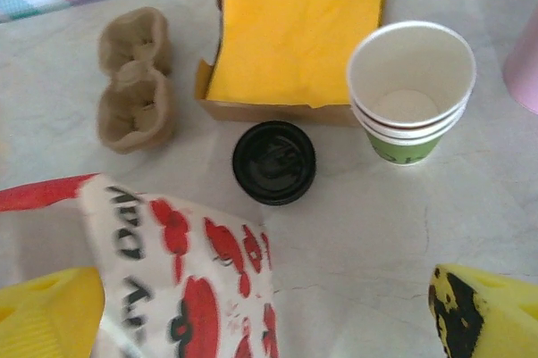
Based on the photo, which is farther from the gripper's fingertips: the napkin box at (290, 26) or the takeout coffee?
Answer: the napkin box
Pick the one farther from the gripper's fingertips: the black lid or the red-and-white bag at (188, 285)?
Answer: the black lid
